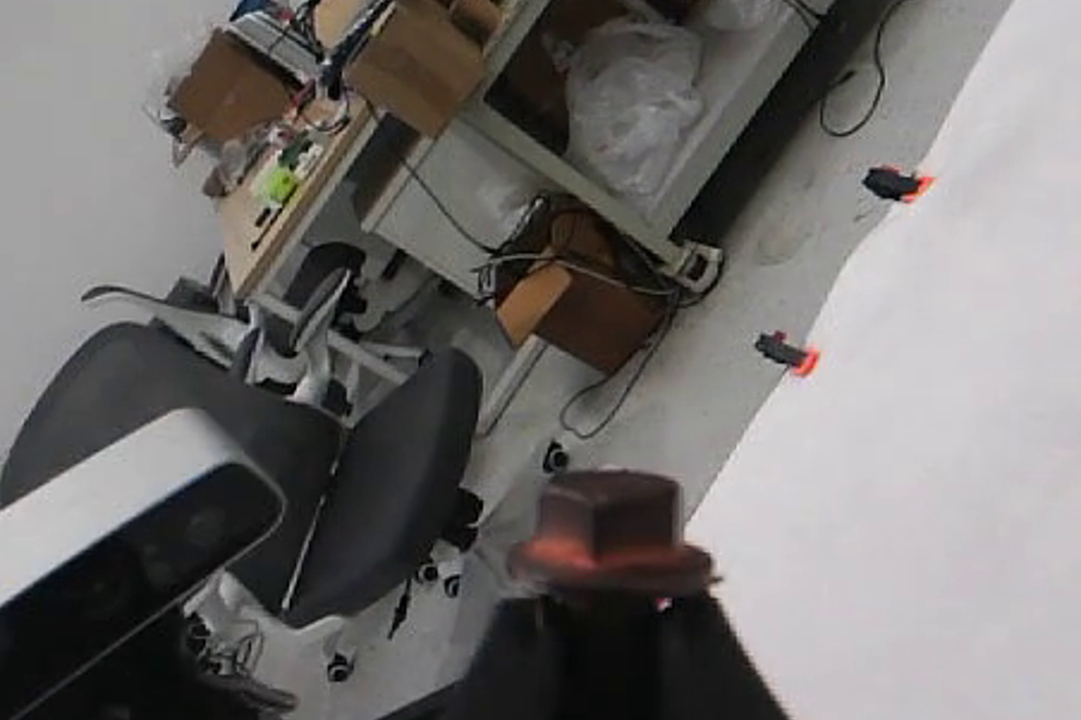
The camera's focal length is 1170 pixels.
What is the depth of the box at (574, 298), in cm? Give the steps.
True size ~ 41.6 cm
Endpoints: (516, 240), (631, 355)
Apparent size = sqrt((631 - 516)**2 + (355 - 240)**2) = 163 px
Distance = focal length * true size / apparent size = 1170 * 41.6 / 163 = 298.6 cm
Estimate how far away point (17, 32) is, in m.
3.687
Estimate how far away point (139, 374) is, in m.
2.576
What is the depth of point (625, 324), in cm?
288.9
